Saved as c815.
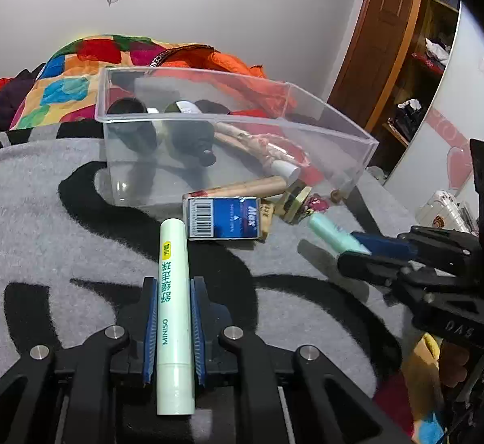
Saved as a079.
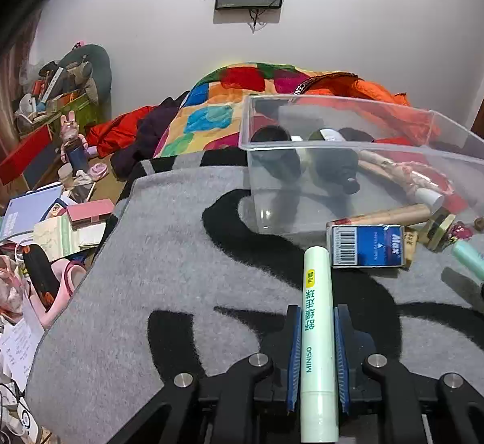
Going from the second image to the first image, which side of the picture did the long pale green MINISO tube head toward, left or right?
Left.
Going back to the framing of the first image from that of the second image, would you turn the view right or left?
Right.
